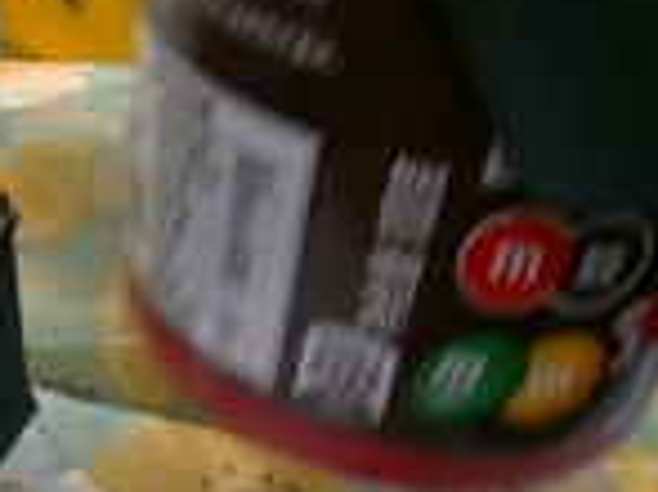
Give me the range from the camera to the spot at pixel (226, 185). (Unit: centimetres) Maybe 8.5 cm.
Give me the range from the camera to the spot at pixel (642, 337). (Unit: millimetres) The depth is 91 mm.
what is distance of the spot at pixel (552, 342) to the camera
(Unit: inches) That's 3.4 in.
